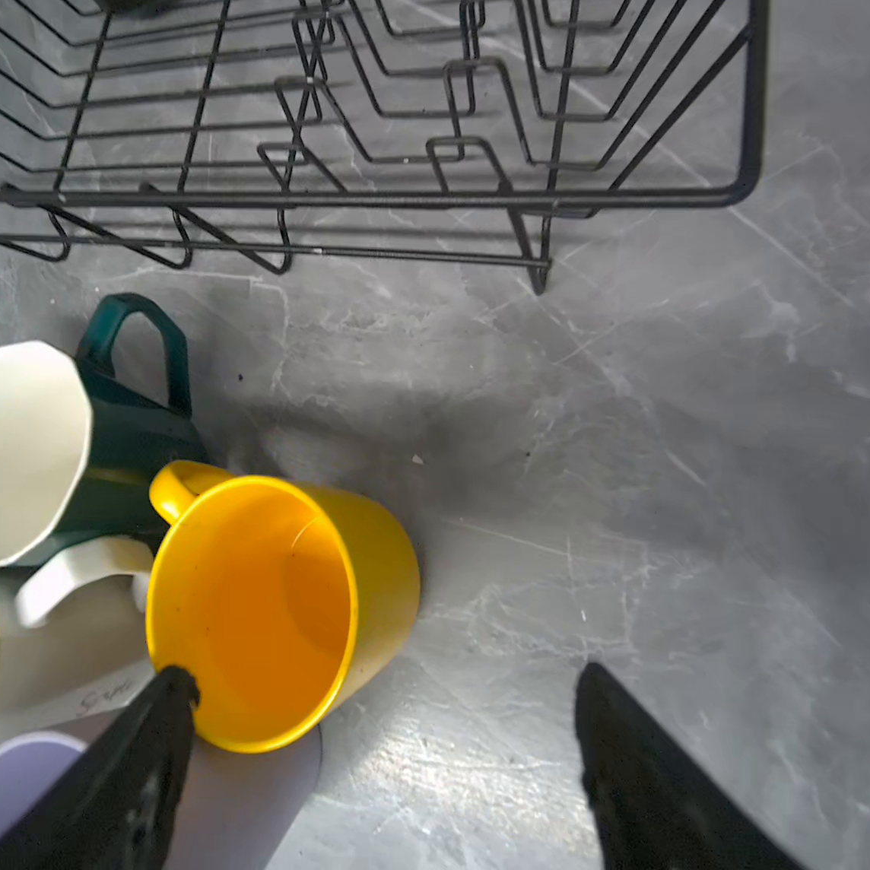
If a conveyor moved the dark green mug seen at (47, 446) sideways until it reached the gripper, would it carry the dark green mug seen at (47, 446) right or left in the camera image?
right
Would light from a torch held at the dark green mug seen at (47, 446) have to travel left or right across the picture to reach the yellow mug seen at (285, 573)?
right
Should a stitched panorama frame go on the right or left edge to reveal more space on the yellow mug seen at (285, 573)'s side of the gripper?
left
